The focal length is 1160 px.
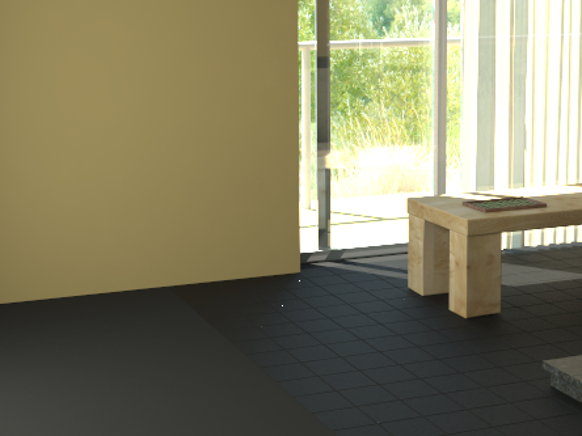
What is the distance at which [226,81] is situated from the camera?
16.8ft

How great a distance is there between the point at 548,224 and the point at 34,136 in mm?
2154

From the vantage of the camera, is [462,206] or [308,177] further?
[308,177]

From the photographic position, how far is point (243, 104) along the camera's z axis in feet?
17.0

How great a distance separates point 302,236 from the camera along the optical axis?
5593 millimetres

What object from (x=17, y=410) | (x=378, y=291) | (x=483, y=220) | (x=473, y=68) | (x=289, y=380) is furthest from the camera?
(x=473, y=68)

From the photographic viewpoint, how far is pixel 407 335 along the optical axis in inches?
176

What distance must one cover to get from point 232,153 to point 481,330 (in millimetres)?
1395

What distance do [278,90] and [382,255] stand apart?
1.05 metres

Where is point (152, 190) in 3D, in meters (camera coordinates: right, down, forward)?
(-0.61, -0.12, 5.10)

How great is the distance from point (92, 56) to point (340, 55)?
4.07 feet

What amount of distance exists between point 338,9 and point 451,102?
786 millimetres

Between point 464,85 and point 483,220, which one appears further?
point 464,85

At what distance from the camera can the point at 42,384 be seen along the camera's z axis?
3.97 m

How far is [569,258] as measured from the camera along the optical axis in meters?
5.66

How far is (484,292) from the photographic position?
15.4ft

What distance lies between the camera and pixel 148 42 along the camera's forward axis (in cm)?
496

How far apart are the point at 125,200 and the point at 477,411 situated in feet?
6.55

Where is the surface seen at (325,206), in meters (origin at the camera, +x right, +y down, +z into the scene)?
(0.17, -0.06, 5.61)

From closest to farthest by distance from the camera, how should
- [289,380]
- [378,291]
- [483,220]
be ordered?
[289,380]
[483,220]
[378,291]

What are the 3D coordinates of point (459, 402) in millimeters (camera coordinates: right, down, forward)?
(535, 584, 3781)

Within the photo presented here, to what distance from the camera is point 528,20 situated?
561 cm
